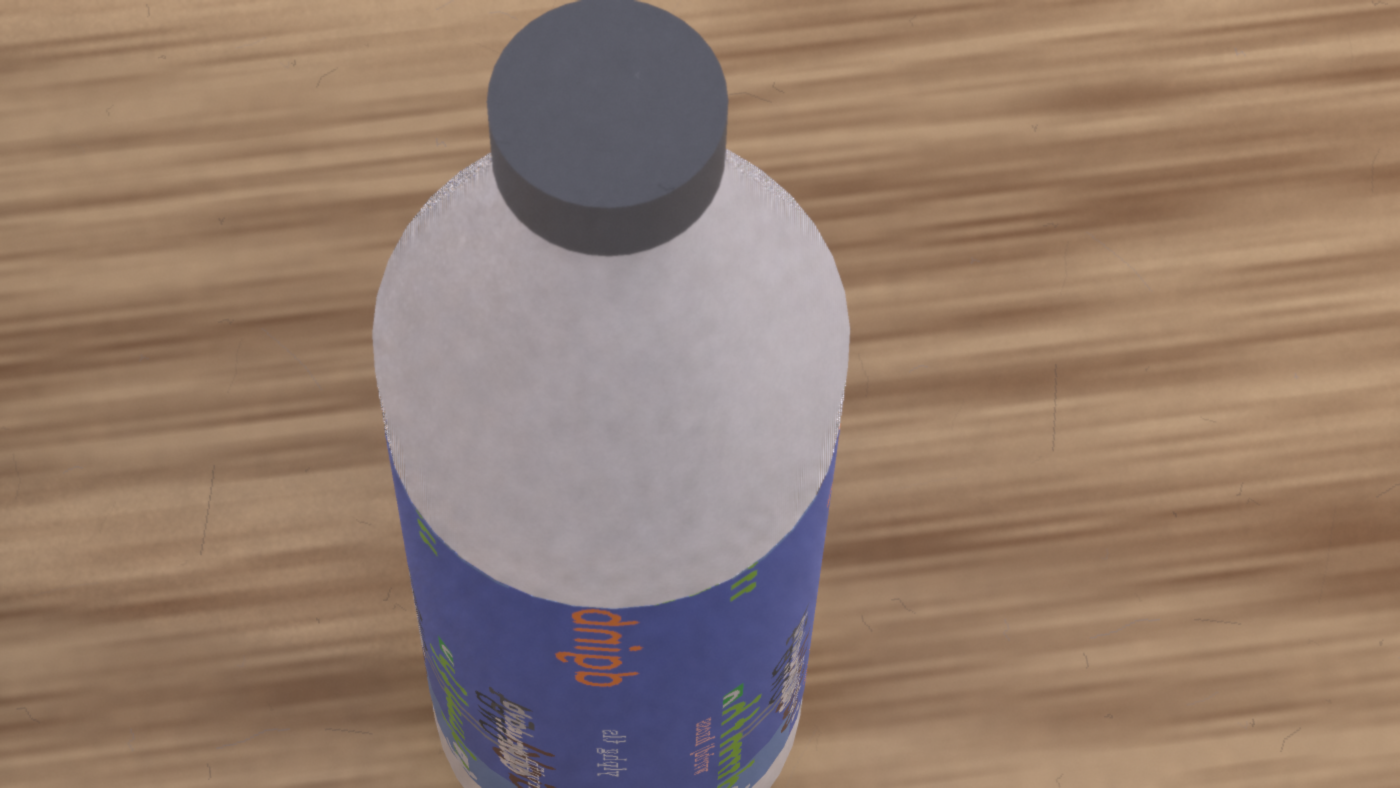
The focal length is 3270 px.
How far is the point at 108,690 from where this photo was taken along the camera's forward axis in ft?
1.966

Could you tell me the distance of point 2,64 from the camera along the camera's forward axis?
0.654 metres

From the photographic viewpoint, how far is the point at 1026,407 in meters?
0.626

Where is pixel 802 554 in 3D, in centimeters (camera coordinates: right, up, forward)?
(1.5, -2.4, 49.3)

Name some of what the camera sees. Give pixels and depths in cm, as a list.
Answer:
- bottle (612, 422): 43.6 cm

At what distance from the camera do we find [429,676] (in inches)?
22.15

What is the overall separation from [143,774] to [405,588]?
0.059 metres

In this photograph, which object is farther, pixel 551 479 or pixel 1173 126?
pixel 1173 126

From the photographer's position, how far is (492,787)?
0.570 m

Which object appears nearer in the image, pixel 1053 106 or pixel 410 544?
pixel 410 544

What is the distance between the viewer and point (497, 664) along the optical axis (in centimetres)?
50.6

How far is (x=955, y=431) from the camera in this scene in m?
0.624

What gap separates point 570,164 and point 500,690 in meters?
0.138

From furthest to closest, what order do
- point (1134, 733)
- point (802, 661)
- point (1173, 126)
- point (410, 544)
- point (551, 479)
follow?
point (1173, 126)
point (1134, 733)
point (802, 661)
point (410, 544)
point (551, 479)

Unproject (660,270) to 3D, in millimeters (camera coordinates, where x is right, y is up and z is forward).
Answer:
(-5, 16, 422)

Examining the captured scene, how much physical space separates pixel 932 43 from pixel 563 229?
0.873ft

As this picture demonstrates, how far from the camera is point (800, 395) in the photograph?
1.481 feet
